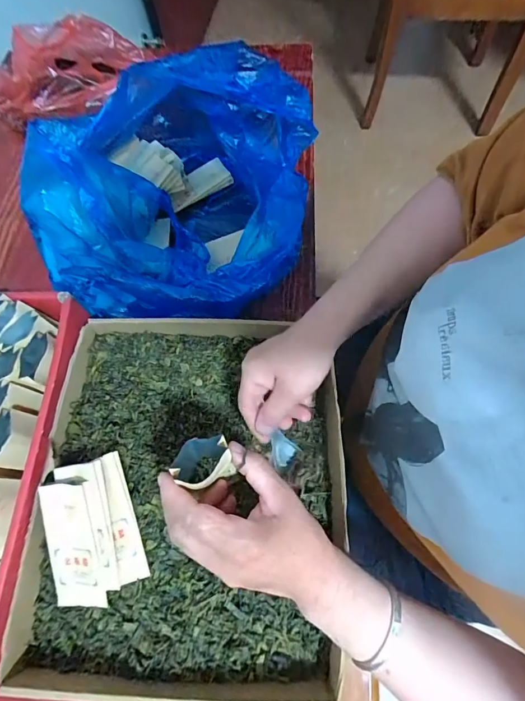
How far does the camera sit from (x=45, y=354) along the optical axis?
396mm

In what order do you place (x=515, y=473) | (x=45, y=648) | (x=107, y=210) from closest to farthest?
(x=515, y=473) < (x=45, y=648) < (x=107, y=210)

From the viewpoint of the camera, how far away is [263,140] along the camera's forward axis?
0.51 meters

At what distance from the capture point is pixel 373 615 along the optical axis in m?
0.28

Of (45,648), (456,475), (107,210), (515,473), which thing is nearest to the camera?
(515,473)

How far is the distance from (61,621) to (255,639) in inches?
6.90

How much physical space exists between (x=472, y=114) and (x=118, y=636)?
5.916 ft

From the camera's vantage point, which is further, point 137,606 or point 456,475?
point 137,606

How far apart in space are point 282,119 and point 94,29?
37.2 centimetres

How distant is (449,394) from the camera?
0.25 m

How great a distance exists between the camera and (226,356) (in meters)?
0.43

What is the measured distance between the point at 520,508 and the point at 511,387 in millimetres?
67

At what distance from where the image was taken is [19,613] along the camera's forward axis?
1.111ft

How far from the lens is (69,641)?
13.41 inches

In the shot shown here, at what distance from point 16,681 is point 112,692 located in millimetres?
79

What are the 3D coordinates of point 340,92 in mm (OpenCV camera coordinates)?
(266, -881, 1286)

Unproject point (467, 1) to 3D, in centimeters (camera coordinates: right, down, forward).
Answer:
(53.8, -91.5, 97.8)

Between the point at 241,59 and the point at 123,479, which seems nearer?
the point at 123,479

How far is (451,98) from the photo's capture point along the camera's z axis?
4.508 feet

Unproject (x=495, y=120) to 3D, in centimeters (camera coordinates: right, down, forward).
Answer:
(87.4, -86.4, 140.2)

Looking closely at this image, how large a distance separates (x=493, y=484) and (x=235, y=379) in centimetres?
26.6

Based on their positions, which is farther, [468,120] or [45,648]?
[468,120]

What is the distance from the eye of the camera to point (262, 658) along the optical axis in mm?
324
